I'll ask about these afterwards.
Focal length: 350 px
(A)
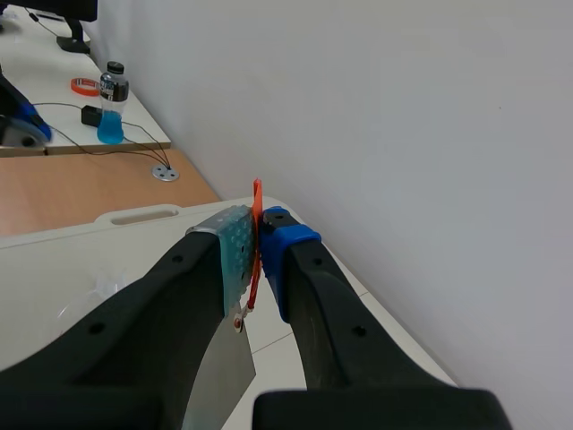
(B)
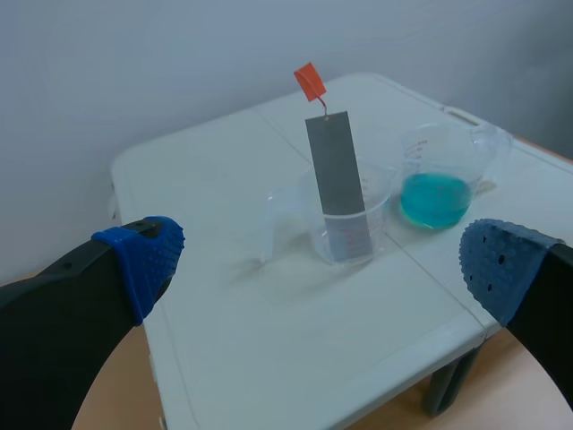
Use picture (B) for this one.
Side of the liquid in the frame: right.
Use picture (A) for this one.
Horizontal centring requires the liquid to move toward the right.
